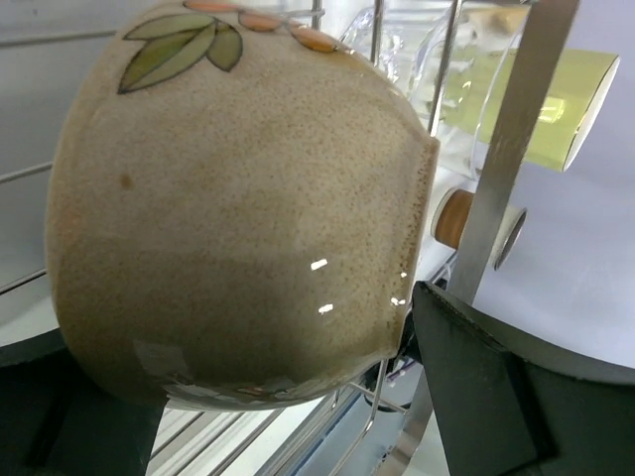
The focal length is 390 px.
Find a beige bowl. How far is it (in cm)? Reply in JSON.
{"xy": [243, 171], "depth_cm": 6.5}
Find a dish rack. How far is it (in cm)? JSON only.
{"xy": [550, 19], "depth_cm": 11.9}
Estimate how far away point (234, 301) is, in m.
0.067
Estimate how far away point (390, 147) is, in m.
0.078
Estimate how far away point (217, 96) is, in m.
0.066
